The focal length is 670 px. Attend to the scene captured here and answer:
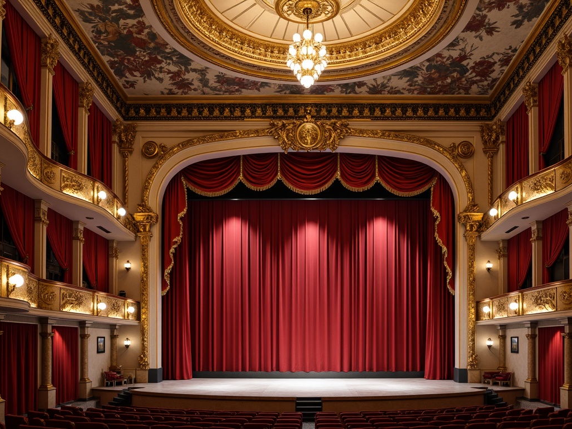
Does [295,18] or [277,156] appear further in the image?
[277,156]

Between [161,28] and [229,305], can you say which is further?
[229,305]

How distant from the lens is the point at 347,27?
676 inches

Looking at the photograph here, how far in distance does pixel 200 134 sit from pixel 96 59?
429 cm

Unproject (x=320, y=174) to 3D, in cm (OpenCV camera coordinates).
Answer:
(111, -130, 2157)

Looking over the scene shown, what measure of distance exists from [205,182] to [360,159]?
5.03 metres

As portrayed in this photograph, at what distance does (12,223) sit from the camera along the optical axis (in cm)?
1366

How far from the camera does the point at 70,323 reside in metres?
16.7

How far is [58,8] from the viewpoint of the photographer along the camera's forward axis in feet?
48.7

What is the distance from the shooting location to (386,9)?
16.2 metres

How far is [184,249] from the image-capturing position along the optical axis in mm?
22540

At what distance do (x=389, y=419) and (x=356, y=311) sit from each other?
39.9 ft

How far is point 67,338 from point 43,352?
1705mm

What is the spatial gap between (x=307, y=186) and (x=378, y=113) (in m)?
3.24

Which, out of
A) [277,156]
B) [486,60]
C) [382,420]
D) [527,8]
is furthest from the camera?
[277,156]

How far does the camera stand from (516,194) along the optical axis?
16159mm

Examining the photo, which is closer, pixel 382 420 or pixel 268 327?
pixel 382 420

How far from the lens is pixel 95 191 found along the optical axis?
1639 centimetres

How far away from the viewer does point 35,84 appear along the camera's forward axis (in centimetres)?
1456

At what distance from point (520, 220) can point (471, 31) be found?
486 centimetres

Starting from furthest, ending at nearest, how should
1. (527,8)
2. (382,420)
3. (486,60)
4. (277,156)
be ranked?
1. (277,156)
2. (486,60)
3. (527,8)
4. (382,420)

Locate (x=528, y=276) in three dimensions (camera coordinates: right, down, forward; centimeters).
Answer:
(660, 169, 1807)

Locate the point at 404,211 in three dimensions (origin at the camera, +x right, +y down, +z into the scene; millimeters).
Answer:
(4112, -87, 23147)
